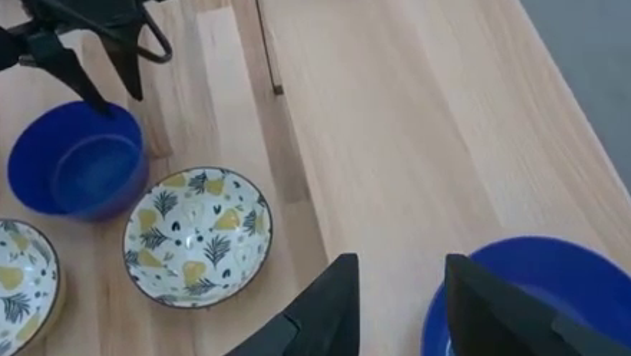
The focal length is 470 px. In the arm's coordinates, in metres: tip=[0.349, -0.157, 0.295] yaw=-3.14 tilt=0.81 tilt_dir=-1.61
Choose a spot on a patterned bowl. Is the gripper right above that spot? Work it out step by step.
Patterned bowl: pixel (198, 239)
Spot straight below the gripper: (365, 350)
Gap right in the image ≈ -0.144 m
Gap up in the image ≈ 0.111 m
Image right, in the arm's axes = (cos(yaw), sin(yaw)) = (cos(-3.14), sin(-3.14)) = (-1.000, -0.002)
Image up, in the arm's axes = (-sin(yaw), cos(yaw)) = (0.002, -1.000)
Move = gap right × image right + gap up × image up = -0.144 × (-1.000, -0.002) + 0.111 × (0.002, -1.000) = (0.144, -0.111) m
Goal = tip + move = (0.349, -0.157) + (0.144, -0.111) = (0.493, -0.268) m
Distance to move = √(0.144² + (-0.111)²) = 0.182 m
Lined up (within 0.02 m)? 0.182 ≥ 0.02, so no
